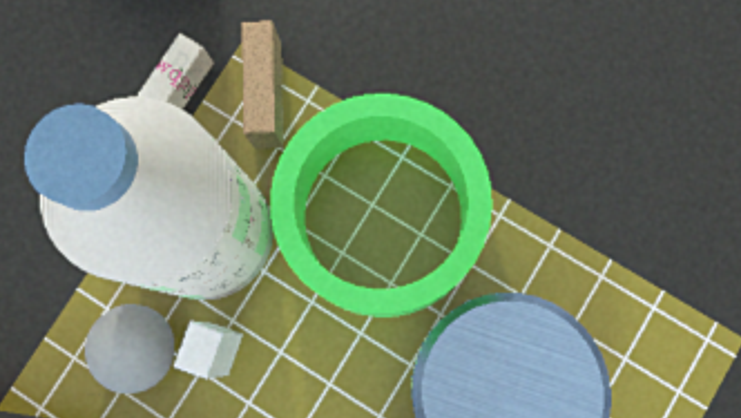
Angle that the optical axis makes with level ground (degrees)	81
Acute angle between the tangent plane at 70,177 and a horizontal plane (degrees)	0
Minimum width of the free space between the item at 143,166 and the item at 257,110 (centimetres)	1.4
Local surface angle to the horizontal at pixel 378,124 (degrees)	88
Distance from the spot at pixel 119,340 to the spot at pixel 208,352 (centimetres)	4.3
